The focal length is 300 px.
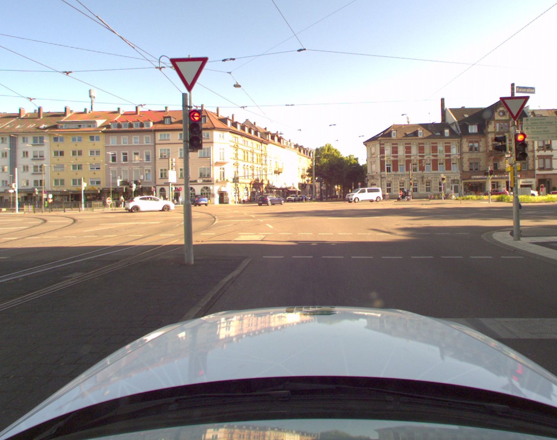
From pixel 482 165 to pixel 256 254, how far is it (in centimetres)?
6090

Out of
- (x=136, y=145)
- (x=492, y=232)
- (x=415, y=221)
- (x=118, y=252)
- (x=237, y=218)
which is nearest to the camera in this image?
(x=118, y=252)

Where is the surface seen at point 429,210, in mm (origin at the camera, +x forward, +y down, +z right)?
(20706, -683, 10788)

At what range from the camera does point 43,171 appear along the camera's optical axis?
6240cm

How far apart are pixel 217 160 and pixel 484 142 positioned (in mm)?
50565

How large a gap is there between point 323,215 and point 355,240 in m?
9.74

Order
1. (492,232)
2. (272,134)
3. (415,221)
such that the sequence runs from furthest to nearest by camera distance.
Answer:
1. (272,134)
2. (415,221)
3. (492,232)

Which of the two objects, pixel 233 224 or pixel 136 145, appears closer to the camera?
pixel 233 224

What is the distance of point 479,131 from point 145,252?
6319cm

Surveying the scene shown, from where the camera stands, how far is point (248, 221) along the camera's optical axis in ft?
53.1

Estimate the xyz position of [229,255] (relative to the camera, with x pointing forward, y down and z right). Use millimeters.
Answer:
(7382, 793, -1098)

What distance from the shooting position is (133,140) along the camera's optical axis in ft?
198

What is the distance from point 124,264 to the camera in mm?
6745

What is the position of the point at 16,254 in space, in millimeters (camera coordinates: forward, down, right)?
(8513, 818, -6584)

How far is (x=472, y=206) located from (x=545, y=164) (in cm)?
4551

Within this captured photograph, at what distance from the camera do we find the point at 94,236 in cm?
1171

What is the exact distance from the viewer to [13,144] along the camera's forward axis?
62.4m

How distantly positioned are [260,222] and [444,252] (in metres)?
9.15

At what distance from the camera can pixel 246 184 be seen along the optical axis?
219 ft

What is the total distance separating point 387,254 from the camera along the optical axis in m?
7.16

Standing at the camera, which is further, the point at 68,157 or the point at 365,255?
the point at 68,157

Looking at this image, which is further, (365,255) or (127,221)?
(127,221)

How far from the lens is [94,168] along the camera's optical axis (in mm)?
61441
